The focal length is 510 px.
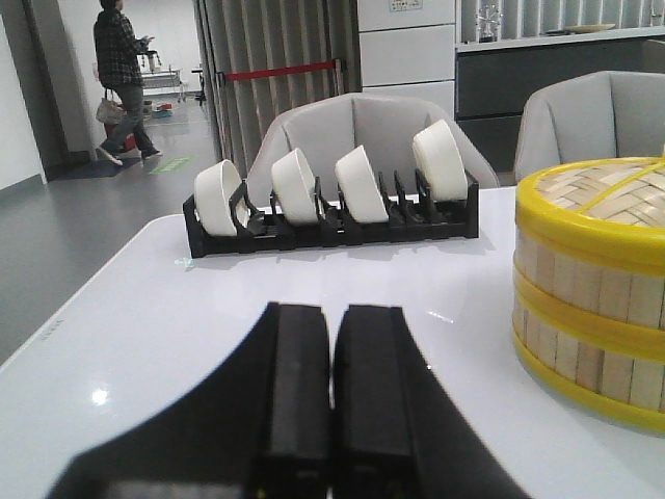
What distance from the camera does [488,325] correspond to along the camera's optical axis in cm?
49.4

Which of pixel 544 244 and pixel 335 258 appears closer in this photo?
pixel 544 244

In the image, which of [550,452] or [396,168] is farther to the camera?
[396,168]

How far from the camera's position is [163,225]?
2.872ft

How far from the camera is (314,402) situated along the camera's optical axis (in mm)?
87

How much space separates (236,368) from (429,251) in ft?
1.980

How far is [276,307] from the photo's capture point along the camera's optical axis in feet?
0.386

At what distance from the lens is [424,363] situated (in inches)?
3.96

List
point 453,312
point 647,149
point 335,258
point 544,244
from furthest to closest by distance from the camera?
point 647,149, point 335,258, point 453,312, point 544,244

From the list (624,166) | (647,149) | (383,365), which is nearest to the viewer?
(383,365)

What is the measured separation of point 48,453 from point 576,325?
0.397 m

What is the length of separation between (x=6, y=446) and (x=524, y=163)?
2.979 ft

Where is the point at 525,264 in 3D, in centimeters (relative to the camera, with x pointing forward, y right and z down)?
(41.1, 15.4, 3.1)

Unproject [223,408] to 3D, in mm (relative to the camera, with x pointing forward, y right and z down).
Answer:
(81, -17, 29)

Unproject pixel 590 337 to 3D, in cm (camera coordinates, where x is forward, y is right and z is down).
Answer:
(35.7, 17.9, 7.7)

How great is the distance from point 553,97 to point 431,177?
528 mm

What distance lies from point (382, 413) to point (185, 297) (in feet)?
1.827

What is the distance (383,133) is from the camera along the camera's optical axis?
1.046 meters

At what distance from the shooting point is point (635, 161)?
409mm

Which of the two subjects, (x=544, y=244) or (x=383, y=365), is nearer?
(x=383, y=365)

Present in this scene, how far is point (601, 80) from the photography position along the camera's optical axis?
108.3 centimetres

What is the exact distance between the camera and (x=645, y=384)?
1.124 feet

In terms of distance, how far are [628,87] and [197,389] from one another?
1.198 m
